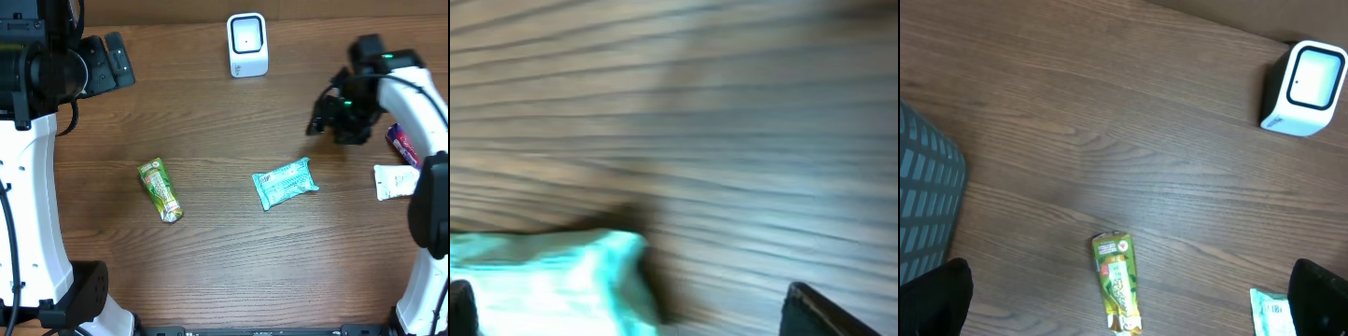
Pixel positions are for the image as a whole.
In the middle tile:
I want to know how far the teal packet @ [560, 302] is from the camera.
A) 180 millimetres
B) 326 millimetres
A

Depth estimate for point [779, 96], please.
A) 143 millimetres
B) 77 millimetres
A

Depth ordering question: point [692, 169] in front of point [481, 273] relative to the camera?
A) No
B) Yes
B

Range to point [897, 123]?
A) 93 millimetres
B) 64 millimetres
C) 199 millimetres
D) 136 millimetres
D

